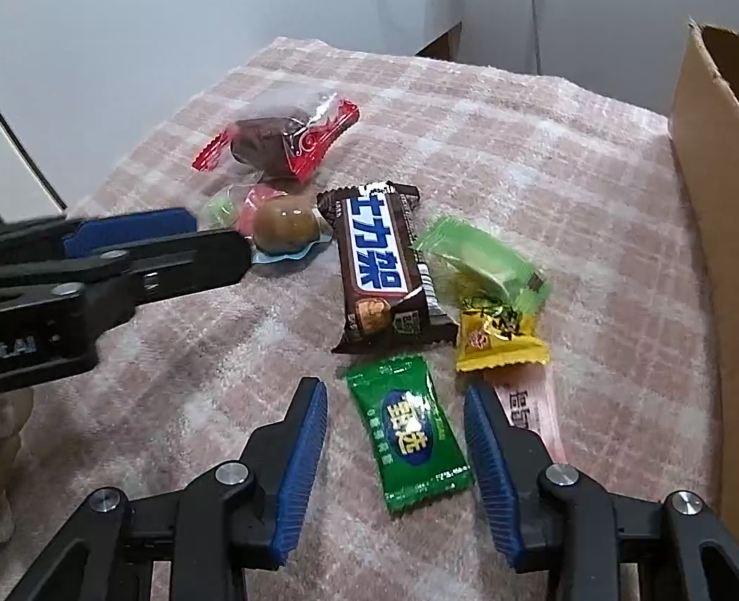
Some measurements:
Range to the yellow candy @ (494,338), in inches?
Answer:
The camera is 5 inches from the yellow candy @ (494,338).
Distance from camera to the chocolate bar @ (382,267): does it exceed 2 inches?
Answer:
Yes.
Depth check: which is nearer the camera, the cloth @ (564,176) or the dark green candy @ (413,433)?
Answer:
Going with the dark green candy.
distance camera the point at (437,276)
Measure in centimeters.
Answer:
Maybe 14 centimeters.
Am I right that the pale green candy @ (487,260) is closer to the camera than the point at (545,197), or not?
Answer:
Yes.
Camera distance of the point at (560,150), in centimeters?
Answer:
It's roughly 18 centimeters from the lens.
